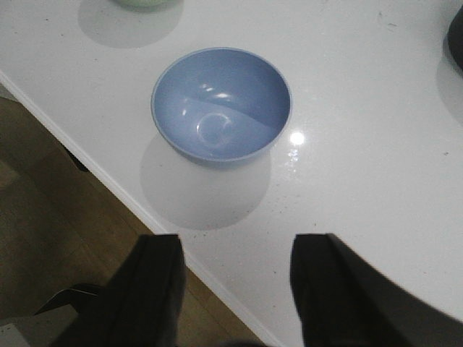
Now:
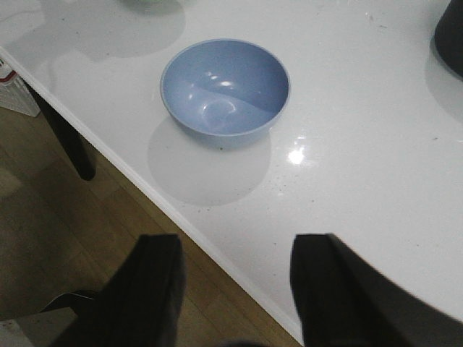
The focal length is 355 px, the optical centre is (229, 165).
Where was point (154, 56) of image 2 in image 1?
[146, 61]
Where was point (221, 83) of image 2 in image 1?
[217, 95]
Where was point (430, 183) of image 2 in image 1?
[440, 203]
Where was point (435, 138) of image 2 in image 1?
[447, 152]
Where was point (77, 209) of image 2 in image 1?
[75, 201]
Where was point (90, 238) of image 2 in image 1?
[89, 230]
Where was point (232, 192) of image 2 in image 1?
[230, 215]
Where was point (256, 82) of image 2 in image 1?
[255, 92]
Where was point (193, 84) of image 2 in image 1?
[187, 99]
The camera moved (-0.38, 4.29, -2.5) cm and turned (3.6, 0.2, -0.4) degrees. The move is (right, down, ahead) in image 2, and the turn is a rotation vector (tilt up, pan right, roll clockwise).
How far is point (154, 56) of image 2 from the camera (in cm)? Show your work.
In image 1: (146, 61)
Lens distortion: small
With the camera's turn undone = (146, 61) rotated by (-3.6, -0.2, 0.4) degrees = (147, 84)
Parallax in y = 84 - 56 = 28 px
Pixels from centre = 84 - 165 = -81 px
Depth = (focal length · move down - pixels from centre · move ahead) / parallax = (355 · 4.29 - (-81) · (-2.5)) / 28 = (1522.95 - 202.5) / 28 = 1320.45 / 28 = 47.2 cm
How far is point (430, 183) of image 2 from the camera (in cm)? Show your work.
In image 1: (440, 203)
Lens distortion: small
With the camera's turn undone = (440, 203) rotated by (-3.6, -0.2, 0.4) degrees = (440, 227)
Parallax in y = 227 - 183 = 44 px
Pixels from centre = 227 - 165 = 62 px
Depth = (focal length · move down - pixels from centre · move ahead) / parallax = (355 · 4.29 - 62 · (-2.5)) / 44 = (1522.95 - (-155)) / 44 = 1677.95 / 44 = 38.1 cm
